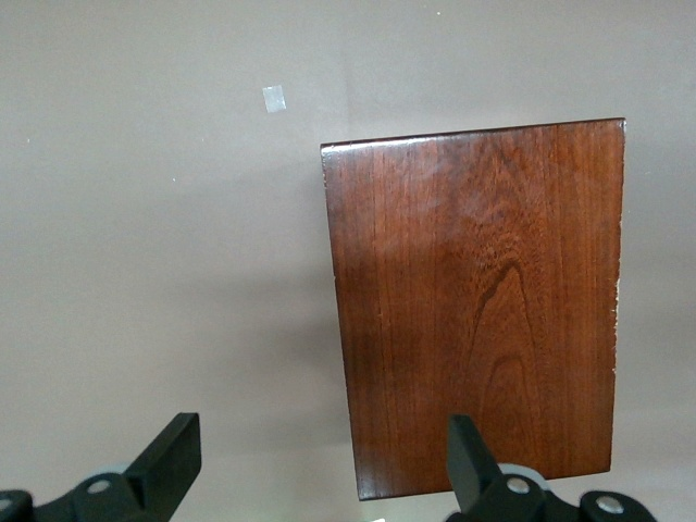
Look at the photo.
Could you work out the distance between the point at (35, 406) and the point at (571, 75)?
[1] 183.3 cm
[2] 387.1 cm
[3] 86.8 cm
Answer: 3
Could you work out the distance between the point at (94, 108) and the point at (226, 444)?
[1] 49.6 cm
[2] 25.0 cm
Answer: 1
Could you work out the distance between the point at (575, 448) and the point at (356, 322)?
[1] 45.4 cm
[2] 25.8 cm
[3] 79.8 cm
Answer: 2
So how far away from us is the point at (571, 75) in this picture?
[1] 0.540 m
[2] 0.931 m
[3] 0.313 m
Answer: 1
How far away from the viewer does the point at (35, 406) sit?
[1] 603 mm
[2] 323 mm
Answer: 1
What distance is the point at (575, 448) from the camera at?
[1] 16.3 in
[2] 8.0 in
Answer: 1
